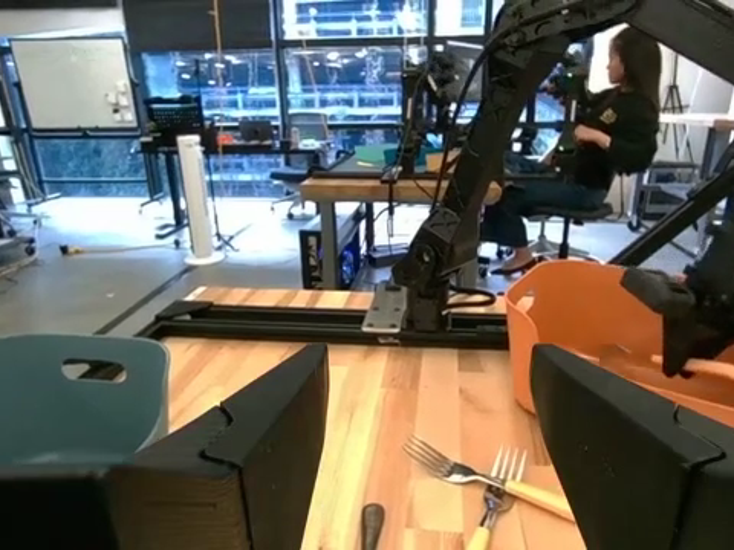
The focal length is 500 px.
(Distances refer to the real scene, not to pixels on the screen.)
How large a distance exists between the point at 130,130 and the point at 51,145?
0.759 metres

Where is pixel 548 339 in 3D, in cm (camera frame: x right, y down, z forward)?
(21.4, 7.7, 57.4)

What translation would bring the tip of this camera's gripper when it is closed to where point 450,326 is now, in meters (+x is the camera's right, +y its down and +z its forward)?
(0.096, 0.047, 0.537)

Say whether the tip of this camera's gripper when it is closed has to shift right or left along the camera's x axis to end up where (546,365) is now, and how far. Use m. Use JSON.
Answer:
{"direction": "right", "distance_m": 0.021}

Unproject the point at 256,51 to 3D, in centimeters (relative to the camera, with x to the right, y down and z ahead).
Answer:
(-92.4, -187.1, 417.1)

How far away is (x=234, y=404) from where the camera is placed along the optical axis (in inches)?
2.97

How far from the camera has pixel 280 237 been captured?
3.925m

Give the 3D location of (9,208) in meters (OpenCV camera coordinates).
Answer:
(-2.963, -0.551, 4.183)

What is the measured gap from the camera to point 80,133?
448.1 cm

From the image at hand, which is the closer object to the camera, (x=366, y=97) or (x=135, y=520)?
(x=135, y=520)

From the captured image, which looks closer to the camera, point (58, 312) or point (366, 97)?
point (58, 312)

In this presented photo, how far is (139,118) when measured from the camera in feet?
14.536

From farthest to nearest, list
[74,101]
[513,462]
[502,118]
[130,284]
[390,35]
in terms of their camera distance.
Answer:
[74,101] → [390,35] → [130,284] → [502,118] → [513,462]

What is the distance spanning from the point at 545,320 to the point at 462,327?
0.118 meters

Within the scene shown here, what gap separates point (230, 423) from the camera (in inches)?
2.71

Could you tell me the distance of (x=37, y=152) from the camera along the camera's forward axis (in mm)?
4572

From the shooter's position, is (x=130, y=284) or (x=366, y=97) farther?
(x=366, y=97)

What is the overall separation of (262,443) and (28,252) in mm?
4210

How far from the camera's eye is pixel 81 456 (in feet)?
1.419

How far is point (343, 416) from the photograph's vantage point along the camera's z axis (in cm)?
49.6

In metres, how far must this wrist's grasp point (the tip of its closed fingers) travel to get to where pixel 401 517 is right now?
0.309

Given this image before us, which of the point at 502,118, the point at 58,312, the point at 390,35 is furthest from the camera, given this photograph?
the point at 390,35

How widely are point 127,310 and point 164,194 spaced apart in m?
2.230

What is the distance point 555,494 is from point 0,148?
16.183ft

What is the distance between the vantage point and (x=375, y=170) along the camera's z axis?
2.089 metres

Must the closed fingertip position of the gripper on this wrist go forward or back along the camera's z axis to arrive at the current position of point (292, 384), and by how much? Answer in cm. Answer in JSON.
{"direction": "back", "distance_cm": 2.5}

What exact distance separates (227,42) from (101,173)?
1.685m
